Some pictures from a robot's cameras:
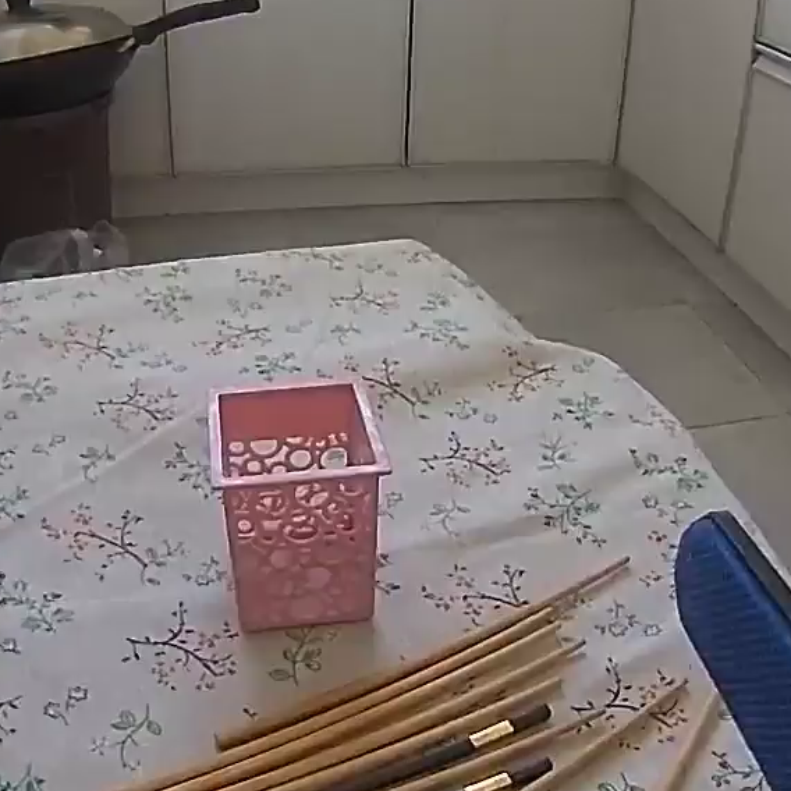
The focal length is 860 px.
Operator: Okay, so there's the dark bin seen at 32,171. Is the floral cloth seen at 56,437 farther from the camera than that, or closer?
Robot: Closer.
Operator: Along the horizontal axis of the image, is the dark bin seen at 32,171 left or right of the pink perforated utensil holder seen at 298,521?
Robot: Left.
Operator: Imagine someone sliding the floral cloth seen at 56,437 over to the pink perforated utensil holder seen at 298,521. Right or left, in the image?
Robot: Right.
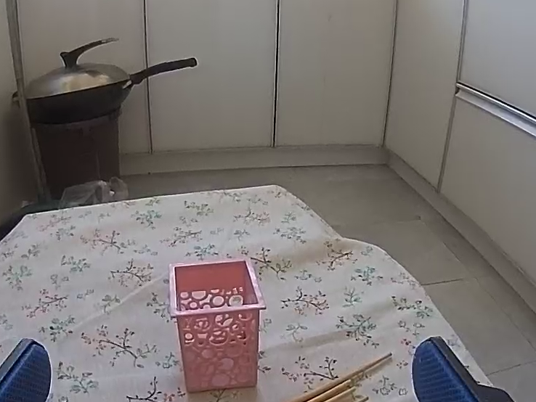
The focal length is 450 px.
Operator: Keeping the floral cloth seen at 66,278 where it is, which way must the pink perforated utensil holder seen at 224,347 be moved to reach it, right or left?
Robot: Left.
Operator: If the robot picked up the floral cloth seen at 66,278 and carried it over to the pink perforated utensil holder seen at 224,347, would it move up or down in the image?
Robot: Down.
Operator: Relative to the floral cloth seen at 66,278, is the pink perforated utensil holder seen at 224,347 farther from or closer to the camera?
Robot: Closer.
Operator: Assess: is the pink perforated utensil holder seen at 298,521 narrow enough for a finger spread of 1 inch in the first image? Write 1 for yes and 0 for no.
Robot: 0
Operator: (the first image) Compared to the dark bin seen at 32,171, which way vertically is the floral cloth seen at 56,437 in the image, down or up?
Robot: Down.
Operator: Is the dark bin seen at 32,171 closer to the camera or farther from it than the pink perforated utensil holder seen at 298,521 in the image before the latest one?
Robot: Farther.
